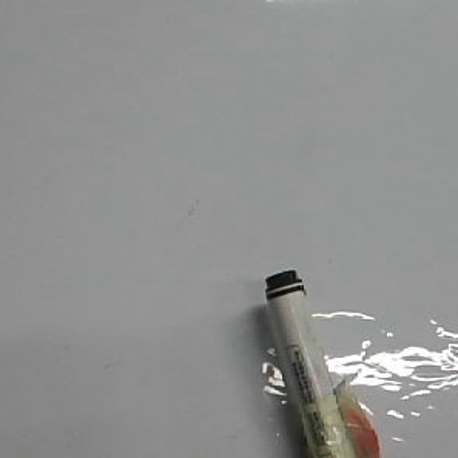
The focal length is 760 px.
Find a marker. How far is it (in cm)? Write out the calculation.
Position in the image: (298, 347)
Endpoints: (304, 429), (342, 417)
Apparent size = sqrt((342 - 304)^2 + (429 - 417)^2) = 40 px
Real size ≈ 1.6 cm
Depth = focal length * real size / apparent size = 760 * 1.6 / 40 = 30.4 cm
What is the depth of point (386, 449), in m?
0.320
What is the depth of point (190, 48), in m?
0.328
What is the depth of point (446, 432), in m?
0.322
